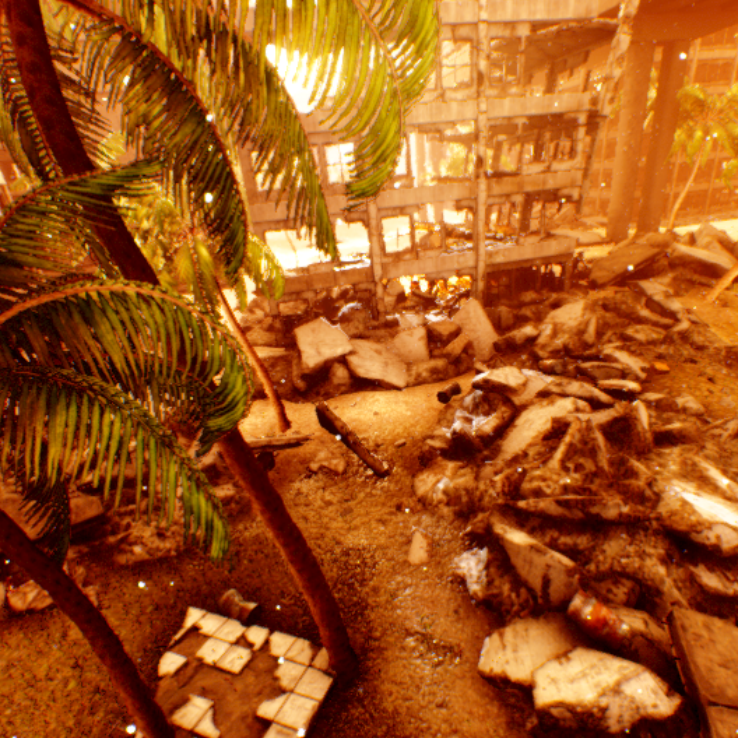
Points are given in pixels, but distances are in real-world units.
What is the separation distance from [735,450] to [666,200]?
4910cm

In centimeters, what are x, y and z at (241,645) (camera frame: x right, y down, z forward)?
(-249, 541, 856)

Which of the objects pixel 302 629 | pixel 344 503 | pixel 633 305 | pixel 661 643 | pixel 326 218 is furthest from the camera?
pixel 633 305

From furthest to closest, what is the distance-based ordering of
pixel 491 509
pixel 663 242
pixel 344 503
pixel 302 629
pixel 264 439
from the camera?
pixel 663 242, pixel 264 439, pixel 344 503, pixel 491 509, pixel 302 629

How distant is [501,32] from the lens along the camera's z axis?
59.5 ft

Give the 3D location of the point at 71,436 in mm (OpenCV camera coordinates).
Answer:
(-1624, 378, 2485)

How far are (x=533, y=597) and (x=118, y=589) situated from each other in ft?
30.5

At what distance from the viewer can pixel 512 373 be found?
14748 millimetres

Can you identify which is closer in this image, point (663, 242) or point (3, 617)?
point (3, 617)

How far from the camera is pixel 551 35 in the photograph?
20.7 metres

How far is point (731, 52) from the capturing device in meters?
44.8

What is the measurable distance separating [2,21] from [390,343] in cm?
1592

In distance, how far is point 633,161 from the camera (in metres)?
34.5

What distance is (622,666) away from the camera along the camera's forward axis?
639 cm

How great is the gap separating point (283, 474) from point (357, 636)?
20.4ft

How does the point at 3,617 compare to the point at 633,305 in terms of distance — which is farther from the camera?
the point at 633,305

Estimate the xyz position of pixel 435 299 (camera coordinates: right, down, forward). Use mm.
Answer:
(3863, -3924, 25870)

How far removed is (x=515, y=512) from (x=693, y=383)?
9.07 metres

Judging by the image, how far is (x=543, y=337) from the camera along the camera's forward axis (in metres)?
18.5

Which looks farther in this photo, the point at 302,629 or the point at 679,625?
the point at 302,629

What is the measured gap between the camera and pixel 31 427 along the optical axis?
8.20ft

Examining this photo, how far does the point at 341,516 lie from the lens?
464 inches

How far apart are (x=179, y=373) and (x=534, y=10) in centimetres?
2121
